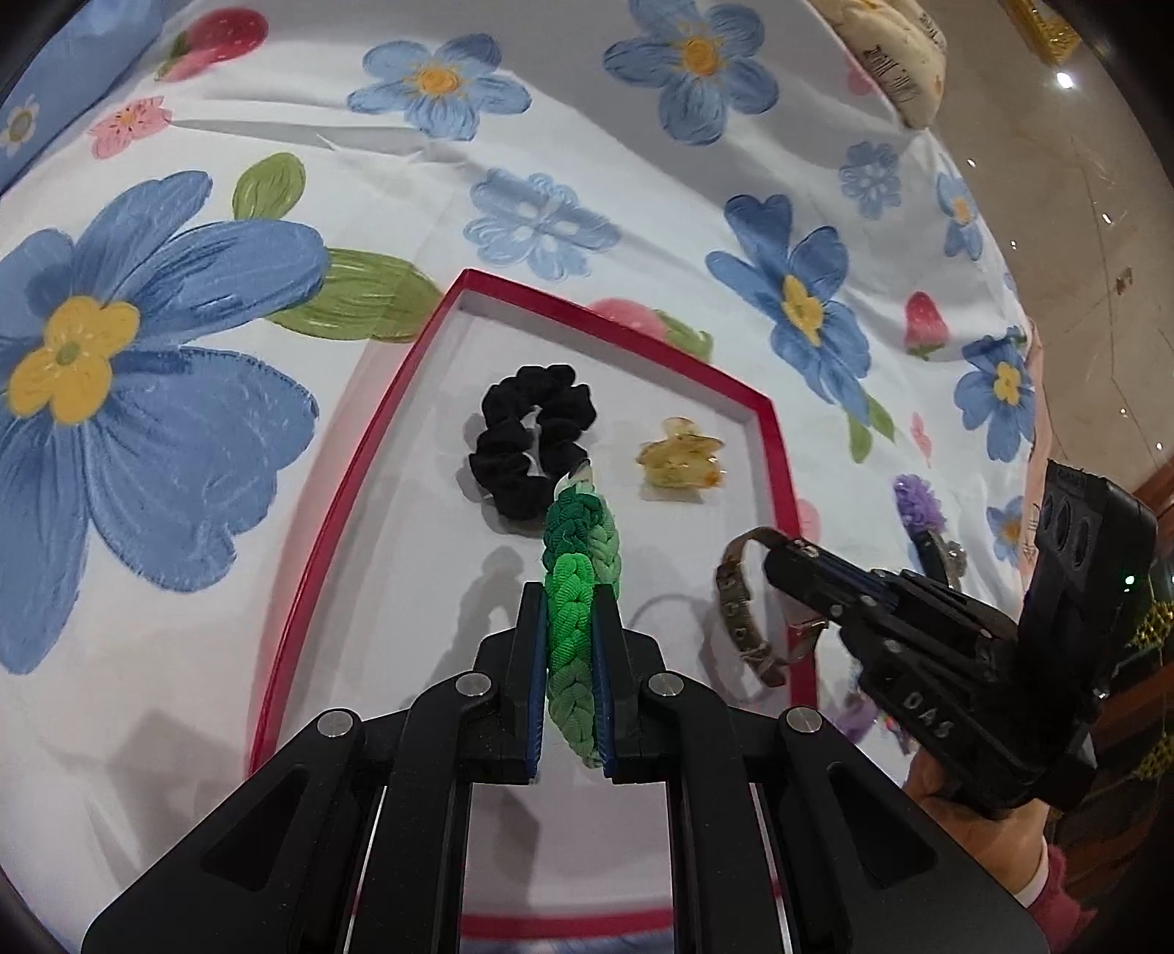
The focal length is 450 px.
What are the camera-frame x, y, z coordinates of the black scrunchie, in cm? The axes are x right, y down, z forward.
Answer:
(-2.7, -0.9, 18.5)
